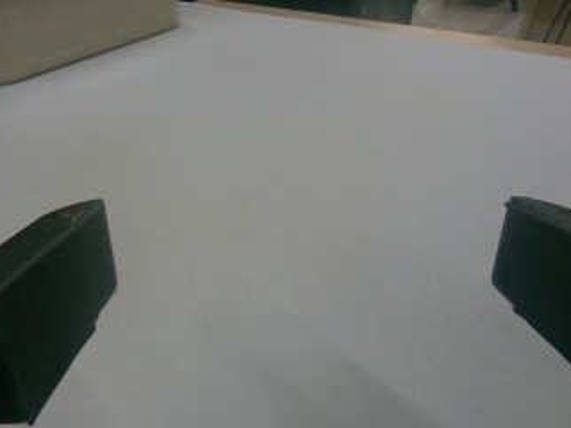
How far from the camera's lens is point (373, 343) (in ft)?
0.469

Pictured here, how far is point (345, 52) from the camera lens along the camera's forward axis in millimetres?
390

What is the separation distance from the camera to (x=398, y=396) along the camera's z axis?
0.418 ft

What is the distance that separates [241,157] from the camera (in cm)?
24.9

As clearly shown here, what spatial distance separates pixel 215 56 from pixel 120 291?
1.021 ft

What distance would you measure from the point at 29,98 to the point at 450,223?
0.371 metres

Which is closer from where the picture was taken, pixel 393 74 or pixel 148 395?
pixel 148 395

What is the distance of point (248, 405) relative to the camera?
128mm

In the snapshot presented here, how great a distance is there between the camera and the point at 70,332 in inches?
2.82

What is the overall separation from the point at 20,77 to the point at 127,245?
30.7cm

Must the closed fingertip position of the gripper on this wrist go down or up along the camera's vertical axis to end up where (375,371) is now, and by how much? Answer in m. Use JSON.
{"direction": "down", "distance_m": 0.048}

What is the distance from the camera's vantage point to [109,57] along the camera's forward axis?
424mm

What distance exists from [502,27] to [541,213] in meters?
3.186

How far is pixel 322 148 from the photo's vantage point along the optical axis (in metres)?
0.251

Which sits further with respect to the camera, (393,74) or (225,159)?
(393,74)

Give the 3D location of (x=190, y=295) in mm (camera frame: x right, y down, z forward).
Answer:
(-41, 35, 166)

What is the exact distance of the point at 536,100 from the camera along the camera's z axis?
0.930 ft

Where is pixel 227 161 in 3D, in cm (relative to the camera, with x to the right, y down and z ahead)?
(-3.7, -3.4, 24.7)

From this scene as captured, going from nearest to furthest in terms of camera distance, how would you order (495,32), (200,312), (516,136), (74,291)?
(74,291)
(200,312)
(516,136)
(495,32)

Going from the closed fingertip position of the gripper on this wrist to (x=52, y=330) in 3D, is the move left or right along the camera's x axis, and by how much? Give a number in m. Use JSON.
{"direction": "left", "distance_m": 0.047}

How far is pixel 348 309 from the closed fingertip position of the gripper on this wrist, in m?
0.056

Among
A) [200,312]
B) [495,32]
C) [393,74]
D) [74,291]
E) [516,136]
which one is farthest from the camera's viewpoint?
[495,32]

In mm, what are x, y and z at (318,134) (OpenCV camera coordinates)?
(22, -54, 266)

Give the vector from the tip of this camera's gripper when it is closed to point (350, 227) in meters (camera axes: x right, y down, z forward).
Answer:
(0.026, 0.000, 0.079)

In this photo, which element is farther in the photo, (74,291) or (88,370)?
(88,370)

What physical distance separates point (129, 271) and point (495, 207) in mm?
181

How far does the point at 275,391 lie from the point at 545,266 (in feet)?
0.299
